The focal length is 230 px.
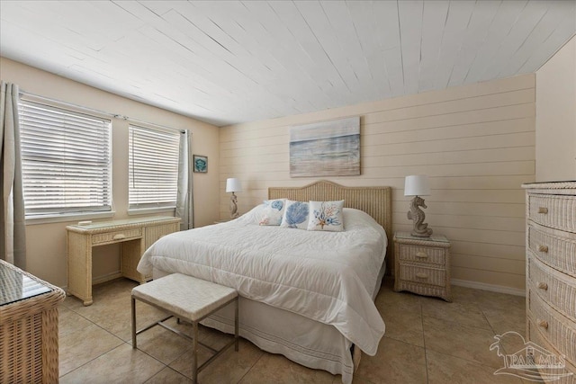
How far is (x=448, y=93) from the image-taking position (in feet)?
9.20

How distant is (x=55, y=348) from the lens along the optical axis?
85 centimetres

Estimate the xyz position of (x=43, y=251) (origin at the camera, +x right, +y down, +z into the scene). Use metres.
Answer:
(-2.59, 0.63, 2.48)

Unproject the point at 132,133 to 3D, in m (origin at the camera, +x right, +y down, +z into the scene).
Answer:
(-2.17, -0.82, 3.27)

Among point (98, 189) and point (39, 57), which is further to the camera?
point (98, 189)

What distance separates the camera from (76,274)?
2494mm

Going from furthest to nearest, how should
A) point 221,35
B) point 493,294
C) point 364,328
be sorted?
1. point 493,294
2. point 221,35
3. point 364,328

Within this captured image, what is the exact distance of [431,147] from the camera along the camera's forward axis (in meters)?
2.90

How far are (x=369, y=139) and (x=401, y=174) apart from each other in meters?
0.64

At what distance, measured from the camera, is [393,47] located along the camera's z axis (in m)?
2.03

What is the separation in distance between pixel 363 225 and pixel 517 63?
217 cm

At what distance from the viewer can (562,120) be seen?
2043mm

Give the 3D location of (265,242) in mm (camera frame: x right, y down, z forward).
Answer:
(-204, 449, 2084)

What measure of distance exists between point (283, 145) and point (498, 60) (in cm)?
271

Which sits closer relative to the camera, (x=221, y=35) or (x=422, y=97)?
(x=221, y=35)

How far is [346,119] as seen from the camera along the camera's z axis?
336cm

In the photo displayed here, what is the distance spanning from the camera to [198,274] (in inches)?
76.9

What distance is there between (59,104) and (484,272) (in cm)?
514

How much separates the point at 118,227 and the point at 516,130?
4508mm

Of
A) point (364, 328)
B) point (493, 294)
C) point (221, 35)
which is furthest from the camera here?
point (493, 294)

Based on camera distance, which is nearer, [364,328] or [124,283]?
[364,328]

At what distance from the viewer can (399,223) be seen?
3.08 m

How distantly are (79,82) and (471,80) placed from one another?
4443mm
